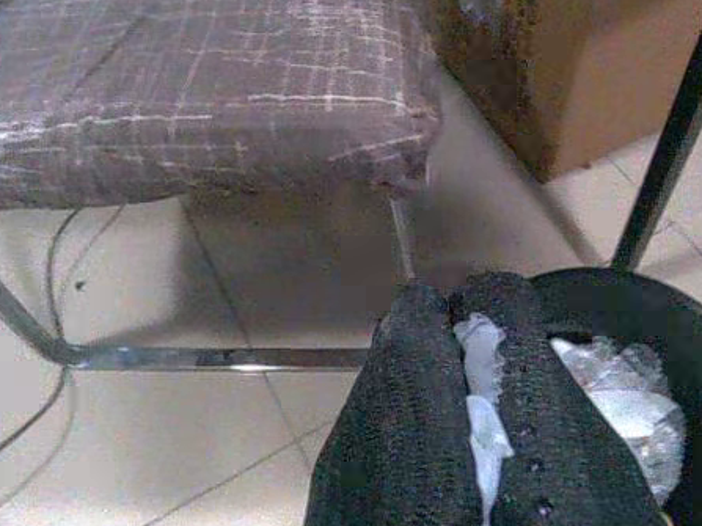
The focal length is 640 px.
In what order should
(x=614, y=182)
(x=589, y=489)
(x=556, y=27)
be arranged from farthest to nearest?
(x=614, y=182) → (x=556, y=27) → (x=589, y=489)

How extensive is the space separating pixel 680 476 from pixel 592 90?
1.339ft

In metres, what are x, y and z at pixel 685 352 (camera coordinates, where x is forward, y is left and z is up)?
(0.522, -0.282, -0.075)

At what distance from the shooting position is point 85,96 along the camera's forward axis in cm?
39.8

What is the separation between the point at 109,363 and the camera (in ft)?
2.546

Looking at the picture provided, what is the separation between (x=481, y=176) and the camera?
2.745 feet

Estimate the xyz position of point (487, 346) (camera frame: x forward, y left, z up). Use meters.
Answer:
(0.073, -0.016, -0.010)

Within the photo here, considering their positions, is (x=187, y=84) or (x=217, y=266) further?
(x=217, y=266)

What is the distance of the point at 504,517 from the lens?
0.197 feet

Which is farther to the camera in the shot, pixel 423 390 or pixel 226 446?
pixel 226 446

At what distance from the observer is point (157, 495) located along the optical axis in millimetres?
703

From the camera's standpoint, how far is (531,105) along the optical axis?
30.07 inches

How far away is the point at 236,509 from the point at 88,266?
1.238 feet

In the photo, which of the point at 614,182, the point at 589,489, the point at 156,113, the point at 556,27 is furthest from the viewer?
the point at 614,182

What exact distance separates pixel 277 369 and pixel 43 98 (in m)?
0.423

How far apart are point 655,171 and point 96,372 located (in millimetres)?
653

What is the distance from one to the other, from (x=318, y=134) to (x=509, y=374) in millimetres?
323

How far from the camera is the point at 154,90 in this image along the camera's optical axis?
39.0 cm

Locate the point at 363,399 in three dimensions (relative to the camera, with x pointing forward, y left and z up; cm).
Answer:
(7.0, -0.1, -1.5)

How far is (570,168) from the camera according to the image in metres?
0.818

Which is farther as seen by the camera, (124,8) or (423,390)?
(124,8)

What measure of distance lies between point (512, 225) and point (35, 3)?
1.833 ft

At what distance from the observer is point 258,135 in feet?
1.255
